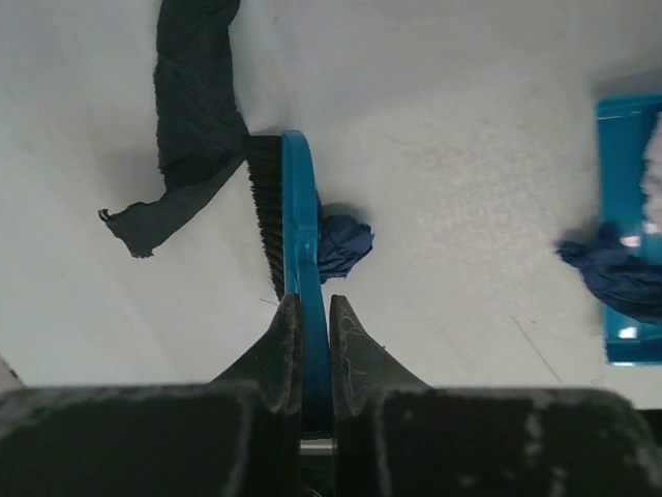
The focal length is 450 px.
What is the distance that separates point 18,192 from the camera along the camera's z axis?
27.9 centimetres

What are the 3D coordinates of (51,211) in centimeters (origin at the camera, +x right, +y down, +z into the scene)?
(-17.9, -2.3, 28.1)

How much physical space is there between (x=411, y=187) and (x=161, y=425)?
192 millimetres

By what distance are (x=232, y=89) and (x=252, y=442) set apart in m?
0.20

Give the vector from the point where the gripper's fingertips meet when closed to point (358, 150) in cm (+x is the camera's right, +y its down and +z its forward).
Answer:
(1.6, -6.5, 6.1)

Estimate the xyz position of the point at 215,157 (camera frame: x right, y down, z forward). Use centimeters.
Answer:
(-5.9, -4.6, 22.8)

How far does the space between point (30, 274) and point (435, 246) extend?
0.941 ft

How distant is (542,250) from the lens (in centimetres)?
21.3

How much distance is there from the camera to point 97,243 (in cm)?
28.5

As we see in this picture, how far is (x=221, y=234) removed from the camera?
25.6cm

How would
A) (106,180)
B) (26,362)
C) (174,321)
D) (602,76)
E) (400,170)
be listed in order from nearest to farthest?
1. (602,76)
2. (400,170)
3. (106,180)
4. (174,321)
5. (26,362)

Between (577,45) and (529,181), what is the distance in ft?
0.18

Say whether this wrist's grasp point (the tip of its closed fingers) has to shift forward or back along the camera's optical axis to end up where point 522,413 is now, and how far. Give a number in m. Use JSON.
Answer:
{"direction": "back", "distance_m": 0.116}

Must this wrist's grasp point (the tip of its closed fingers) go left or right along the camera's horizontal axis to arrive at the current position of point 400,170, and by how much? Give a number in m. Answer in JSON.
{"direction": "right", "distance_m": 0.035}

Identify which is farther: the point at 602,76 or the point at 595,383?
the point at 595,383

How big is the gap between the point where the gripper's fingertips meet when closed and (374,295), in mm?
105

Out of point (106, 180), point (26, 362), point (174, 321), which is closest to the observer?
point (106, 180)

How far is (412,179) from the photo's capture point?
21.1cm

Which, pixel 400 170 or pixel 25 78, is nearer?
pixel 400 170

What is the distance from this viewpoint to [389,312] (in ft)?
0.83

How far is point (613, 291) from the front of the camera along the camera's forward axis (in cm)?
20.7

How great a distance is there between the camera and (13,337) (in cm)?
36.5

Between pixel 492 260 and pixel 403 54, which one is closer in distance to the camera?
pixel 403 54

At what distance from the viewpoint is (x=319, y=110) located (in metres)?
0.20

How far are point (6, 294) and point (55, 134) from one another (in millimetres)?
163

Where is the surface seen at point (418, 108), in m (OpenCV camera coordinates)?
(0.038, -0.061, 0.194)

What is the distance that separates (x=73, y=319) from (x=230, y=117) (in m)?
0.22
